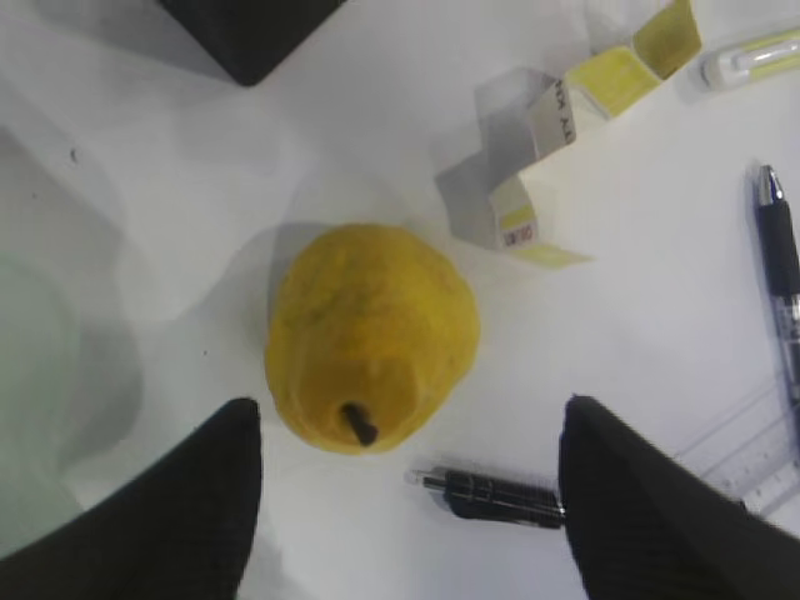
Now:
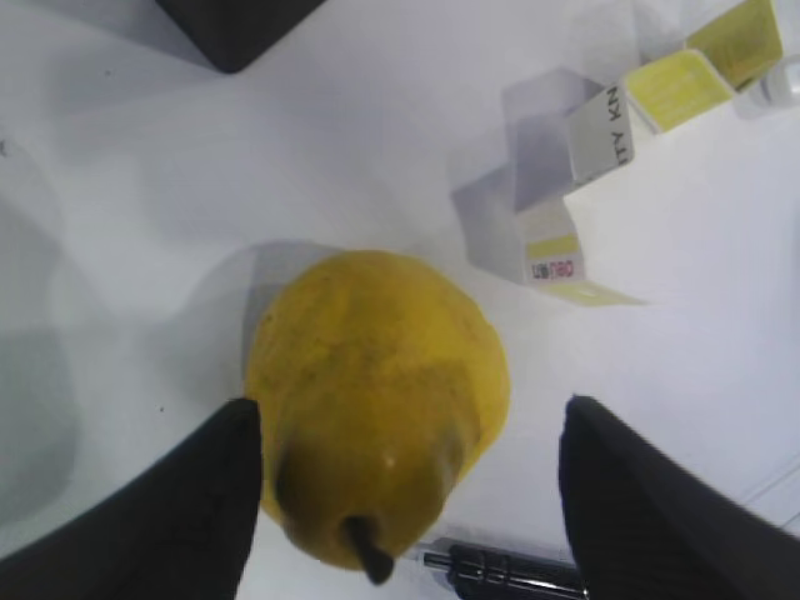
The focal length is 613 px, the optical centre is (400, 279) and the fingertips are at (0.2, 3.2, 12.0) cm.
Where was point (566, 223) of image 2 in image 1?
[523, 194]
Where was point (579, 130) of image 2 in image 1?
[538, 119]
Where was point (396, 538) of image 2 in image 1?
[382, 422]
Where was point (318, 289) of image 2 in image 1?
[322, 252]
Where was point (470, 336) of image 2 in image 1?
[444, 286]
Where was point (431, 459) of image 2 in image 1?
[409, 371]
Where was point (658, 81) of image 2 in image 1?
[601, 75]
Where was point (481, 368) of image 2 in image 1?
[453, 309]
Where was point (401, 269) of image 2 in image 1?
[387, 235]
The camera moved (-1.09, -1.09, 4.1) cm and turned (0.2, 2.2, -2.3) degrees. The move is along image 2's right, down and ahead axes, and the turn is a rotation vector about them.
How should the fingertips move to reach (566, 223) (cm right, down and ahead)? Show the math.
Same point in image 1: (523, 194)
Lens distortion: small
Without the rotation = (523, 194) rotated by (-0.2, -2.2, 2.3) degrees = (502, 201)
Shift in x = 502 - 566 = -64 px
Pixels from centre = 502 - 400 = 102 px
Depth = (focal length · move right - pixels from centre · move ahead) / shift = (613 · (-1.09) - 102 · 4.1) / (-64) = (-668.17 - 418.2) / (-64) = -1086.37 / (-64) = 17.0 cm
Right of the camera = (x - centre x) · depth / focal length = (566 - 400) · 17.0 / 613 = 4.6 cm
Down from the camera = (y - centre y) · depth / focal length = (223 - 279) · 17.0 / 613 = -1.6 cm
From the fingertips = (right, down, depth) - fingertips = (4.6, -1.6, 17.0) - (0.2, 3.2, 12.0) = (4.4, -4.8, 5.0) cm
Is that point where the fingertips would close? no
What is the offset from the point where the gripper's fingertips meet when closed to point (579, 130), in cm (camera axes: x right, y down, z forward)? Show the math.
Same point in image 1: (538, 119)
Lens distortion: small
Without the rotation = (538, 119) rotated by (-0.2, -2.2, 2.3) degrees = (520, 128)
Shift in x = 520 - 579 = -59 px
Pixels from centre = 520 - 400 = 120 px
Depth = (focal length · move right - pixels from centre · move ahead) / shift = (613 · (-1.09) - 120 · 4.1) / (-59) = (-668.17 - 492) / (-59) = -1160.17 / (-59) = 19.7 cm
Right of the camera = (x - centre x) · depth / focal length = (579 - 400) · 19.7 / 613 = 5.8 cm
Down from the camera = (y - centre y) · depth / focal length = (130 - 279) · 19.7 / 613 = -4.8 cm
From the fingertips = (right, down, depth) - fingertips = (5.8, -4.8, 19.7) - (0.2, 3.2, 12.0) = (5.6, -8.0, 7.7) cm
Is that point where the fingertips would close? no
